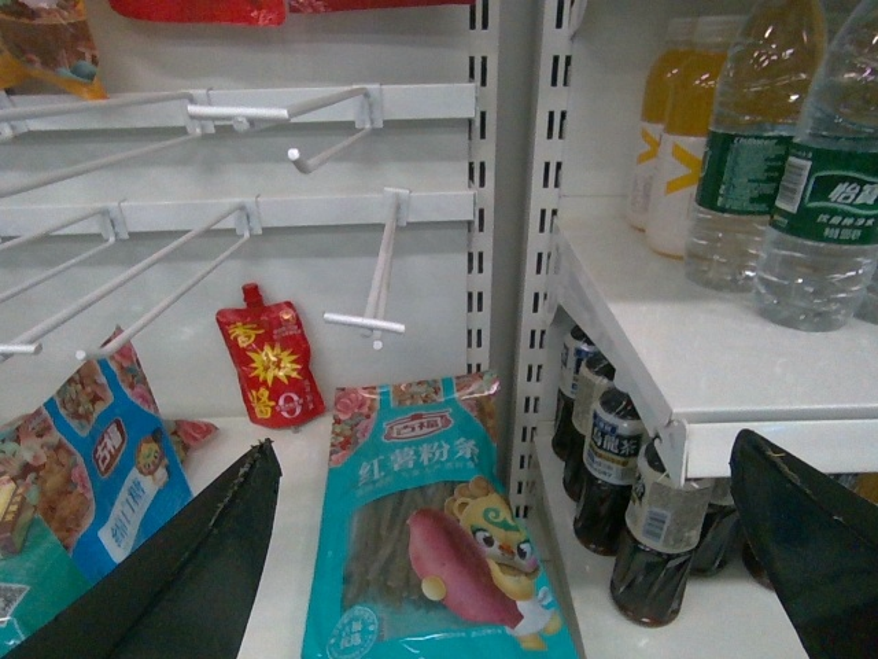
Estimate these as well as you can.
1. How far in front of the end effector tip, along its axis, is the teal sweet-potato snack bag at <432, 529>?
approx. 24.8 cm
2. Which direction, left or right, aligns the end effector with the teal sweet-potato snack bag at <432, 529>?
left
